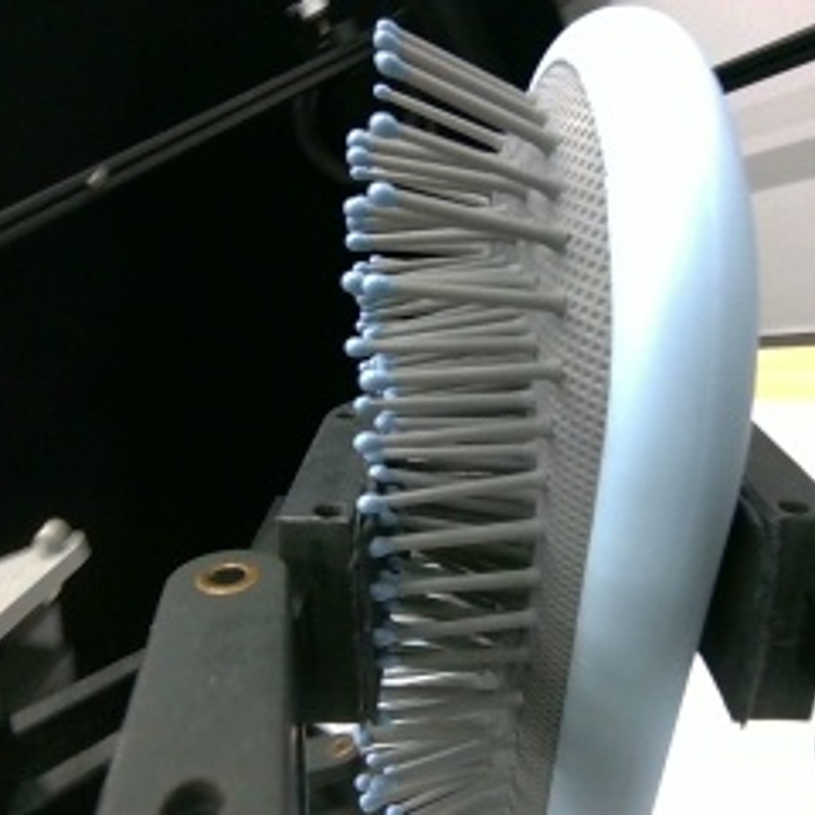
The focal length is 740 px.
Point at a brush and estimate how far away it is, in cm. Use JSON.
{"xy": [551, 280], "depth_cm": 8.0}
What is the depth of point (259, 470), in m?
1.314
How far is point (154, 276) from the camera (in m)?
1.186
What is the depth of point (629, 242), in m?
0.068
